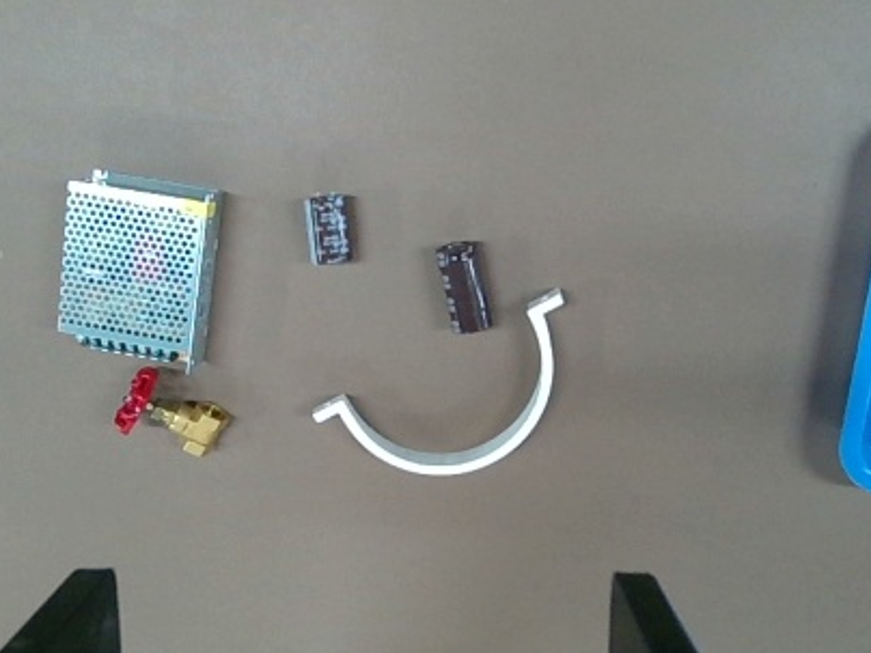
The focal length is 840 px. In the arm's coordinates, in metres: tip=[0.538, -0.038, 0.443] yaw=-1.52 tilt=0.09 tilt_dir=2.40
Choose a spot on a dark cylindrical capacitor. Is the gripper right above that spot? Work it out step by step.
Dark cylindrical capacitor: pixel (460, 259)
Spot straight below the gripper: (442, 294)
Error right in the image: about 0.013 m
Error up in the image: about 0.027 m
Image right, in the arm's axes = (cos(yaw), sin(yaw)) = (cos(-1.52), sin(-1.52)) = (0.051, -0.999)
Image up, in the arm's axes = (-sin(yaw), cos(yaw)) = (0.999, 0.051)
Move = error right * image right + error up * image up = 0.013 * (0.051, -0.999) + 0.027 * (0.999, 0.051) = (0.028, -0.012) m
Goal = tip + move = (0.538, -0.038) + (0.028, -0.012) = (0.566, -0.050) m
Distance to move = sqrt(0.028^2 + (-0.012)^2) = 0.030 m
Lined up (within 0.02 m)? 0.030 >= 0.02, so no
